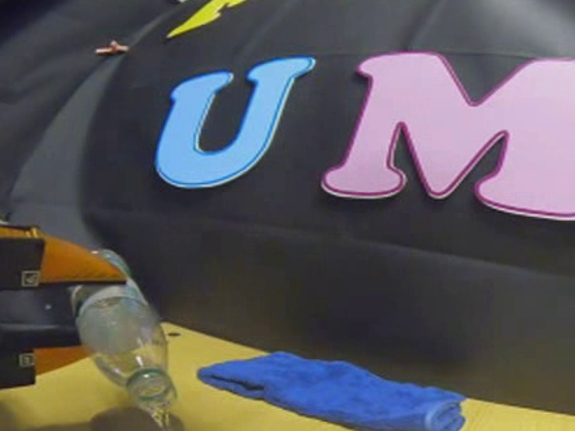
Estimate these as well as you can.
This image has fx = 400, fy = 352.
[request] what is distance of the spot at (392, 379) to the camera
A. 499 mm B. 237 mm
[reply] A
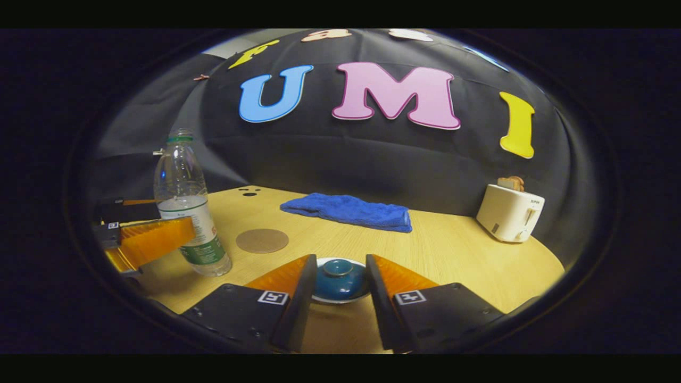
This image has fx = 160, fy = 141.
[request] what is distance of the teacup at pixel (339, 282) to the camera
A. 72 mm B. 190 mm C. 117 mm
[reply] C
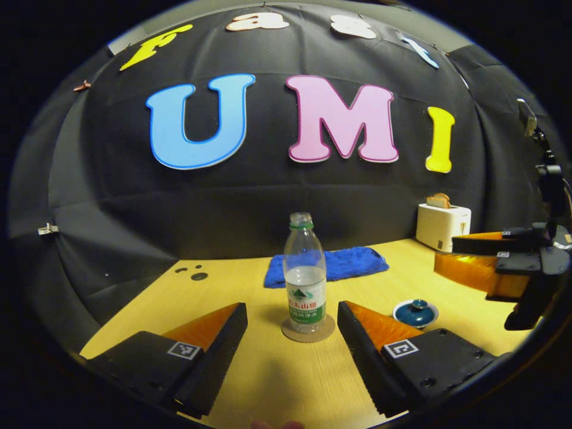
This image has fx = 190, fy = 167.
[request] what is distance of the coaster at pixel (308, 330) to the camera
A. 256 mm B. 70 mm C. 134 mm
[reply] A
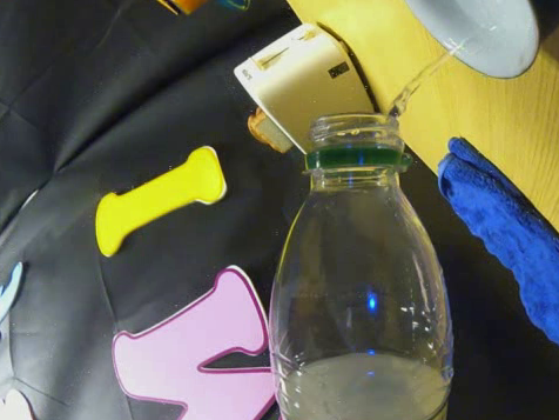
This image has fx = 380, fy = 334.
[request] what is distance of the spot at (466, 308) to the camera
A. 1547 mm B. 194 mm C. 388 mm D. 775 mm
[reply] C
